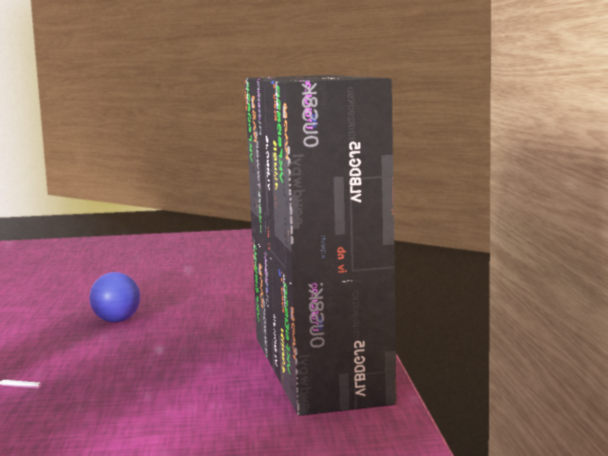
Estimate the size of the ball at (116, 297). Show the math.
Actual size: about 3.9 cm
Opposite edges: (89, 297), (140, 297)
Size in the image = 140 - 89 = 51 px
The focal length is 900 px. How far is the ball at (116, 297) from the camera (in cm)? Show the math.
Distance from the camera = focal length * actual size / size in the image = 900 * 3.9 / 51 = 68.8 cm
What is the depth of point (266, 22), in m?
4.263
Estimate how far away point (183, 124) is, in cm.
476.7
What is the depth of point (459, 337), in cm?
259.1
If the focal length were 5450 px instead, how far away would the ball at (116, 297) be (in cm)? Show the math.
Distance from the camera = focal length * actual size / size in the image = 5450 * 3.9 / 51 = 416.8 cm
